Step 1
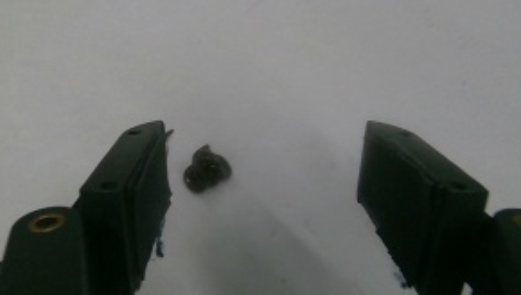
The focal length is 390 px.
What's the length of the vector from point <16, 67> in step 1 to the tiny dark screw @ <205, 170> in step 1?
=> 9.1cm.
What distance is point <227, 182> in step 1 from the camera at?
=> 13.8cm.
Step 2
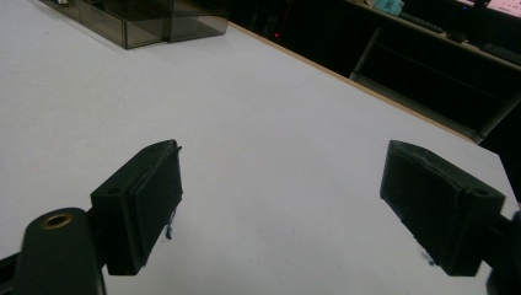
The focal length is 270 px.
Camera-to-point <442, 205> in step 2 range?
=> 7.3cm.
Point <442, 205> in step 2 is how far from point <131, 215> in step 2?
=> 8.2cm.
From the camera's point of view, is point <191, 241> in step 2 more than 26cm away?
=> Nope.
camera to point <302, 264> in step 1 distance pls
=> 12.7cm.
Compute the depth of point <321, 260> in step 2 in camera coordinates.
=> 16.2cm.
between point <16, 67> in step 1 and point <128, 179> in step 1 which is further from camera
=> Point <16, 67> in step 1.
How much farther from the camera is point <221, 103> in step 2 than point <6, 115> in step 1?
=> 13.4cm.
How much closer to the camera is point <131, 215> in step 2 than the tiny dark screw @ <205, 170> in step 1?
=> 6.9cm.
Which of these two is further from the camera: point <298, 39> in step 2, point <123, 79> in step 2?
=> Point <298, 39> in step 2.
